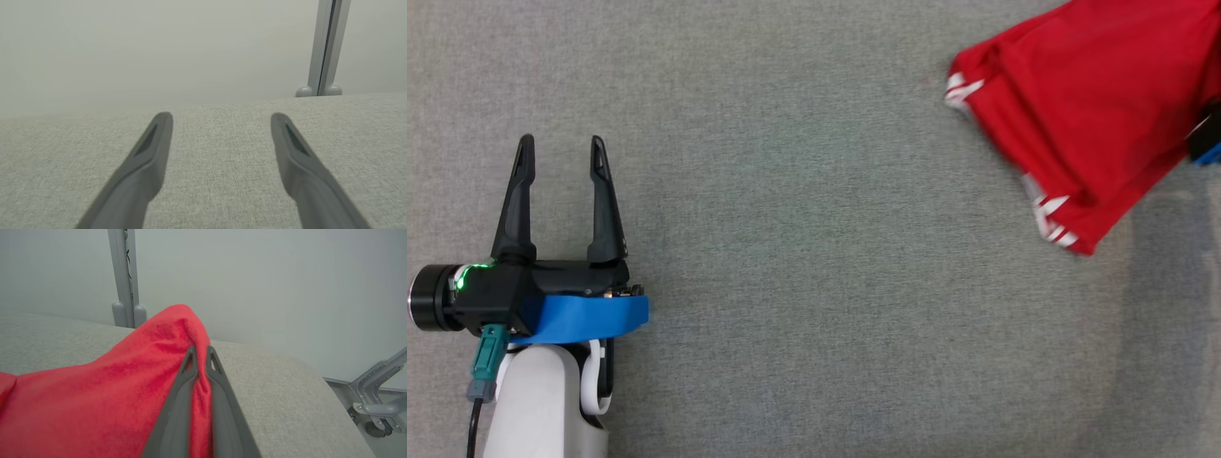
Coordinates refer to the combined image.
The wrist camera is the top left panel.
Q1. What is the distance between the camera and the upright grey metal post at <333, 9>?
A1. about 0.510 meters

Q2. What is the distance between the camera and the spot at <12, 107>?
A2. about 0.629 meters

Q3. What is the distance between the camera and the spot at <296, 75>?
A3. about 0.571 meters

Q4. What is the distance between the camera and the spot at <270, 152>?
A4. about 0.206 meters

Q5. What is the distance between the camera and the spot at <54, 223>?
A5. about 0.169 meters

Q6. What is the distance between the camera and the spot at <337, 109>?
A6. about 0.264 meters

